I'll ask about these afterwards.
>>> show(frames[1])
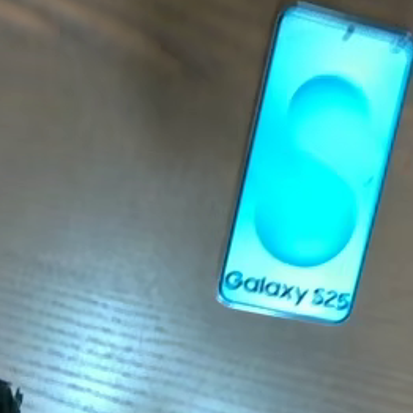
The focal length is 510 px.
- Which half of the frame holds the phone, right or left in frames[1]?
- Right.
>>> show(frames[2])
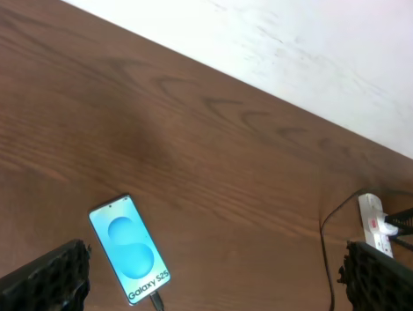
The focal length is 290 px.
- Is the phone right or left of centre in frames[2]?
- Left.
